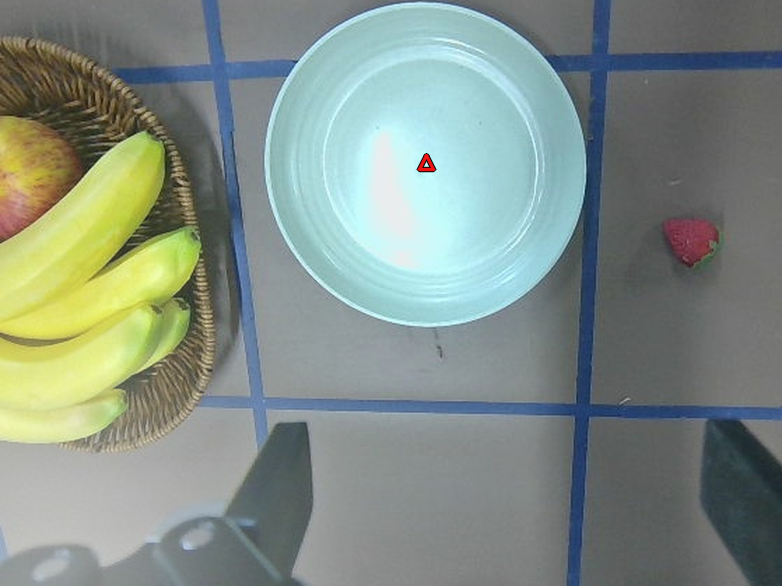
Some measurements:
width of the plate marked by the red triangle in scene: 19.7 cm
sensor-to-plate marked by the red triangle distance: 41.9 cm
